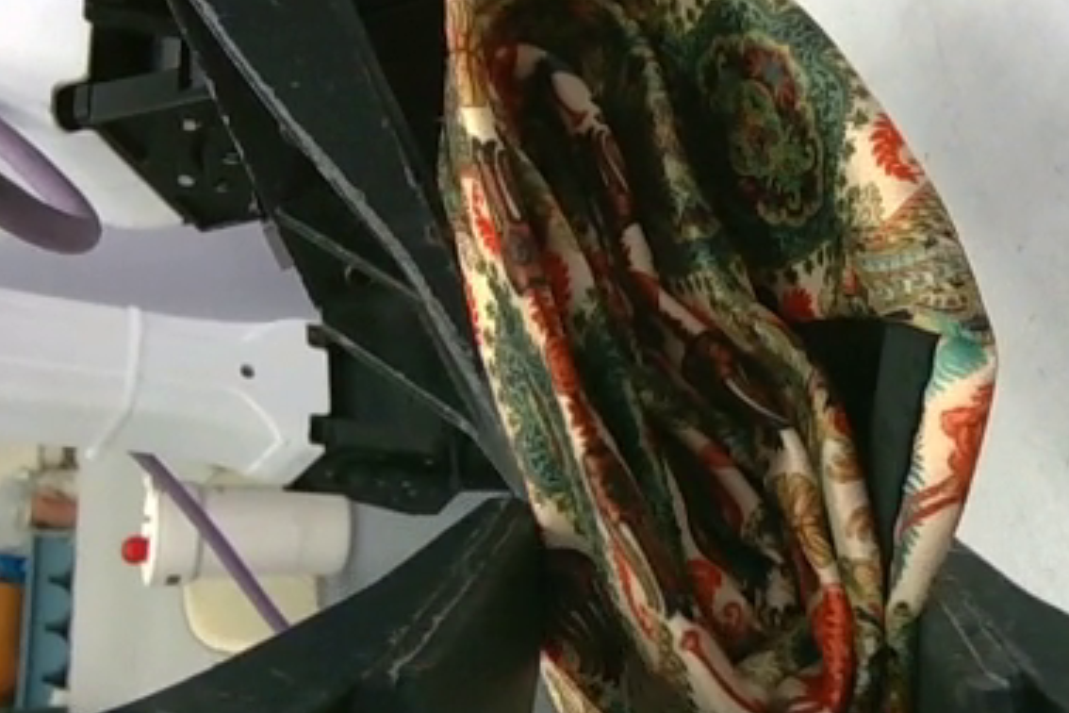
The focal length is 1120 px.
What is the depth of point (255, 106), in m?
0.176
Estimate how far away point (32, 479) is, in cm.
283.6
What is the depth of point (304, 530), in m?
0.930
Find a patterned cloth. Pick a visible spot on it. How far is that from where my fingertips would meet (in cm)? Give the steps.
Where the fingertips would meet: pixel (681, 482), depth ≈ 14.9 cm
Patterned cloth: pixel (674, 176), depth ≈ 13.0 cm
Forward = object depth − fingertip depth = 13.0 − 14.9 = -1.9 cm
Right of the fingertips ≈ 0.0 cm
Down from the fingertips ≈ -3.8 cm
Straight-line distance = √(forward² + right² + down²) = √((-1.9)² + 0.0² + (-3.8)²) = 4.2 cm
